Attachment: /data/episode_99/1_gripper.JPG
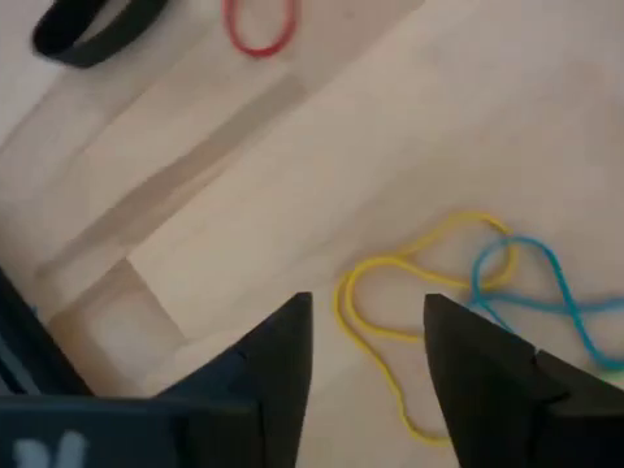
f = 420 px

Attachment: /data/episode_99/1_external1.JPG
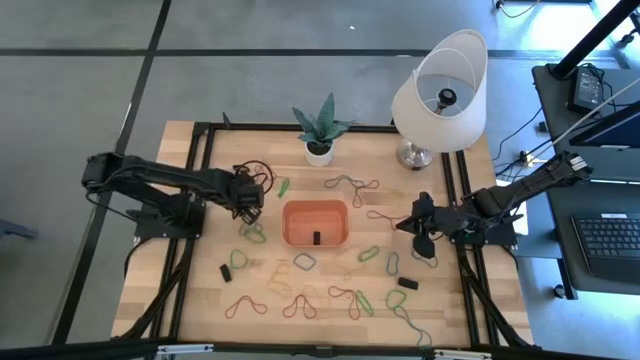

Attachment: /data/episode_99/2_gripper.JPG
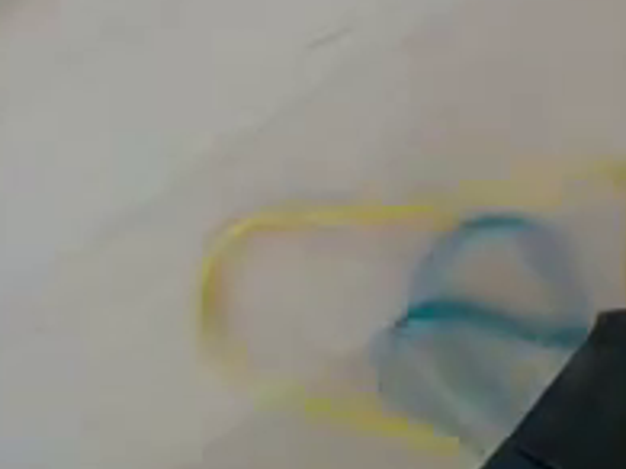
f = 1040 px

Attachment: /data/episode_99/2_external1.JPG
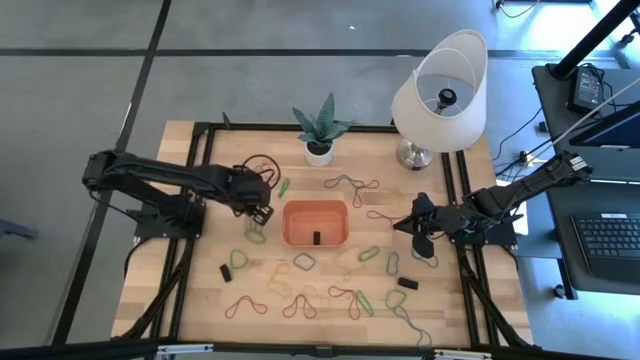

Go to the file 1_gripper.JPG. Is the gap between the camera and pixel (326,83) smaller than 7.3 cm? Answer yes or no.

no

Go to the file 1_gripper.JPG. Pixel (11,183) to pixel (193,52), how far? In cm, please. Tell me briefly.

Roughly 10.4 cm in a straight line.

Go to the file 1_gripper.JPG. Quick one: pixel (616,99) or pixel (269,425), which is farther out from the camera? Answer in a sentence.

That's pixel (616,99).

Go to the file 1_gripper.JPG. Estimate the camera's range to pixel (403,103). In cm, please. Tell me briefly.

Roughly 15.5 cm.

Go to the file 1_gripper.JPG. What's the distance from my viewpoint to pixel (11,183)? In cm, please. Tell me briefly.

Around 19.0 cm.

